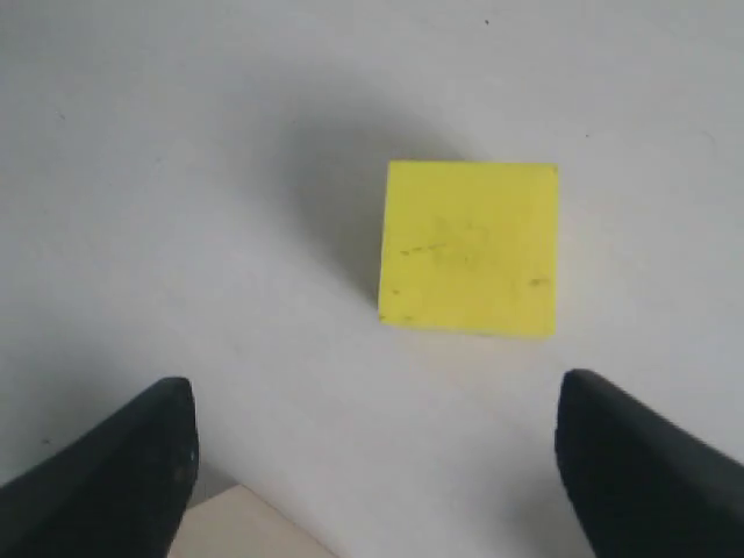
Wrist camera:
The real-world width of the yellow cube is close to six centimetres.
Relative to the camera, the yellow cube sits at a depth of twenty centimetres.
